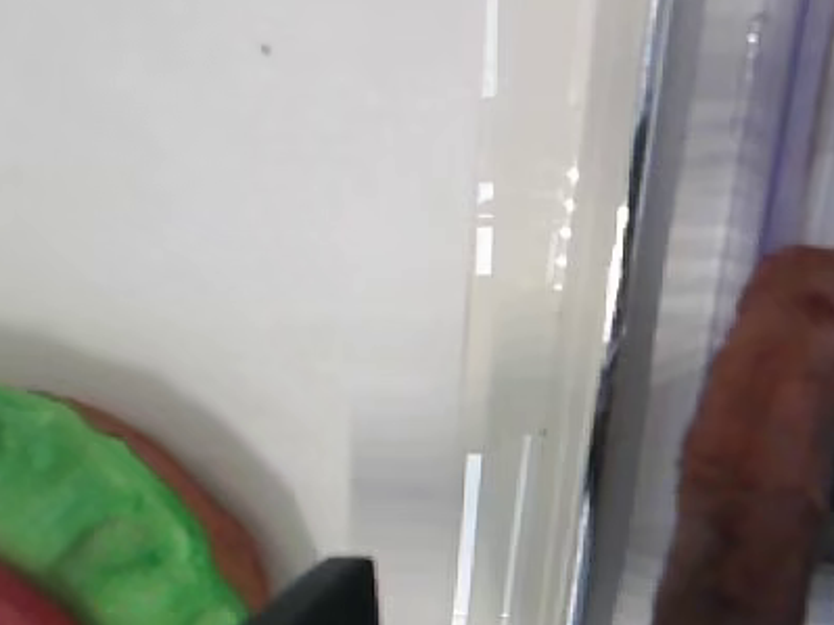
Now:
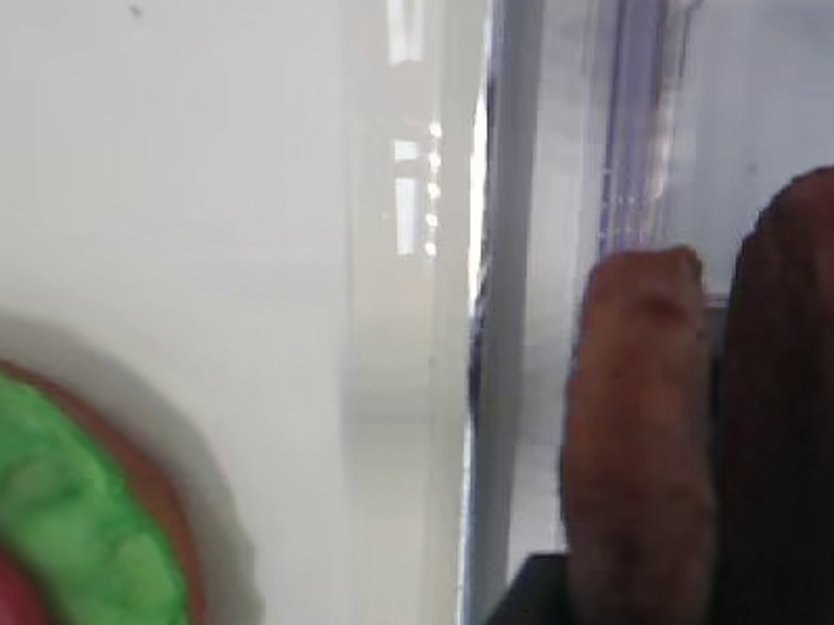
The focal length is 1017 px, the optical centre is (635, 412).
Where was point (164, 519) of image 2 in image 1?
[246, 591]
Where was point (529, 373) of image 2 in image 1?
[648, 451]
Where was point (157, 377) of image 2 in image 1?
[250, 433]
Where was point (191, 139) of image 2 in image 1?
[308, 181]
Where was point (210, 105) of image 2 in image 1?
[331, 147]
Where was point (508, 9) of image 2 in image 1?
[658, 58]
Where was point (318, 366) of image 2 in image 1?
[421, 431]
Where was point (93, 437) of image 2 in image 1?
[179, 499]
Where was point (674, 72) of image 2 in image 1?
[833, 133]
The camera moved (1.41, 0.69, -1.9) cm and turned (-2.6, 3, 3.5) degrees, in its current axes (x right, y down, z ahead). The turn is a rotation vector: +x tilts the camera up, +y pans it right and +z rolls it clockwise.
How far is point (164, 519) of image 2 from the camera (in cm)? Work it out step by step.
Match in image 1: (246, 591)
Lens distortion: small
Corrected for the turn = (246, 591) rotated by (2.6, -3, -3.5) degrees = (197, 572)
Parallax in y = 572 - 519 = 53 px
Pixels from centre = 572 - 412 = 160 px
Depth = (focal length × move down - pixels from centre × move ahead) / parallax = (1017 × 0.69 - 160 × (-1.9)) / 53 = (701.73 - (-304)) / 53 = 1005.73 / 53 = 19.0 cm
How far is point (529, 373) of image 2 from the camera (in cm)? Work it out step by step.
Match in image 1: (648, 451)
Lens distortion: small
Corrected for the turn = (648, 451) rotated by (2.6, -3, -3.5) degrees = (596, 406)
Parallax in x = 596 - 529 = 67 px
Pixels from centre = 596 - 635 = -39 px
Depth = (focal length × move right - pixels from centre × move ahead) / parallax = (1017 × 1.41 - (-39) × (-1.9)) / 67 = (1433.97 - 74.1) / 67 = 1359.87 / 67 = 20.3 cm
